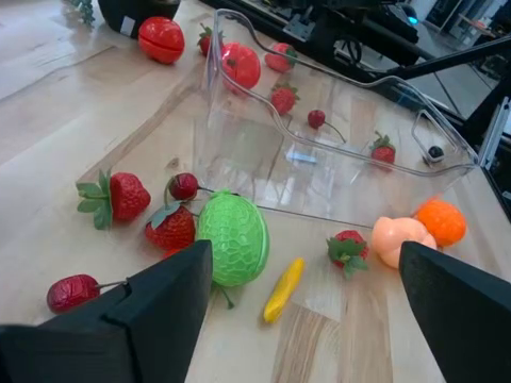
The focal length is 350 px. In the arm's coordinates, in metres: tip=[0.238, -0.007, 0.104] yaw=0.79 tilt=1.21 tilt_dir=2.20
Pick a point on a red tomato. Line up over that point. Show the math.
Red tomato: at (161, 36)
Spot straight below the gripper: (217, 373)
Error right in the picture ≈ -0.109 m
Error up in the picture ≈ 0.302 m
Picture right, in the arm's axes = (cos(yaw), sin(yaw)) = (cos(0.79), sin(0.79)) = (0.704, 0.710)
Picture up, in the arm's axes = (-sin(yaw), cos(yaw)) = (-0.710, 0.704)
Move = error right × picture right + error up × picture up = -0.109 × (0.704, 0.710) + 0.302 × (-0.710, 0.704) = (-0.291, 0.135) m
New position = tip + move = (0.238, -0.007) + (-0.291, 0.135) = (-0.053, 0.128) m
Length of the move = √((-0.291)² + 0.135²) = 0.321 m
Lined up before moving (within 0.02 m)? 0.321 ≥ 0.02, so no
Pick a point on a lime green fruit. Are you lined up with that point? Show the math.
Lime green fruit: at (232, 225)
Spot straight below the gripper: (217, 373)
Error right in the picture ≈ -0.009 m, after correcting for the viewing angle (in raw pixels, the point is right of the landing spot)
Error up in the picture ≈ 0.073 m
Picture right, in the arm's axes = (cos(yaw), sin(yaw)) = (cos(0.79), sin(0.79)) = (0.704, 0.710)
Picture up, in the arm's axes = (-sin(yaw), cos(yaw)) = (-0.710, 0.704)
Move = error right × picture right + error up × picture up = -0.009 × (0.704, 0.710) + 0.073 × (-0.710, 0.704) = (-0.058, 0.045) m
New position = tip + move = (0.238, -0.007) + (-0.058, 0.045) = (0.180, 0.038) m
Length of the move = √((-0.058)² + 0.045²) = 0.073 m
Lined up (within 0.02 m)? 0.073 ≥ 0.02, so no
